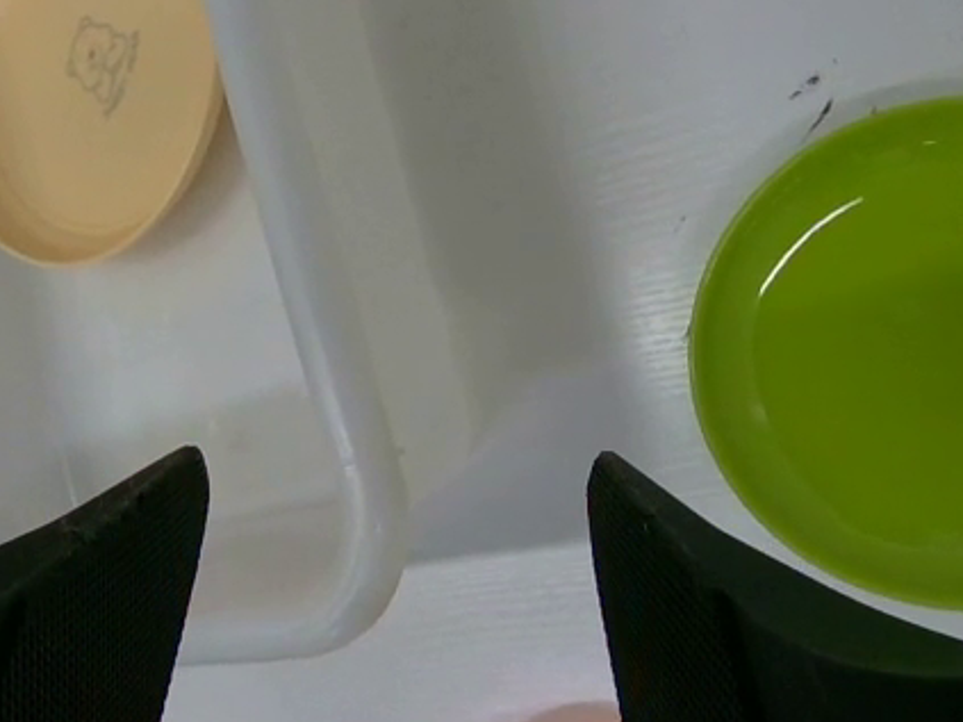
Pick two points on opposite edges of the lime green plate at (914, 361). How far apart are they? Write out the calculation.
Physical size: about 15.0 cm
Edges: (914, 105), (914, 600)
Size in the image = 600 - 105 = 495 px
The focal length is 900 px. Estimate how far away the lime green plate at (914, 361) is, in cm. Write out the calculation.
Distance = focal length * physical size / size in the image = 900 * 15.0 / 495 = 27.3 cm
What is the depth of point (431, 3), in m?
0.352
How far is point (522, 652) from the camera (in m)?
0.356
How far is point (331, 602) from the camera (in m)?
0.243
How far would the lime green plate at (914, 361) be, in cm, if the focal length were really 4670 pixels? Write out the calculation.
Distance = focal length * physical size / size in the image = 4670 * 15.0 / 495 = 141.5 cm
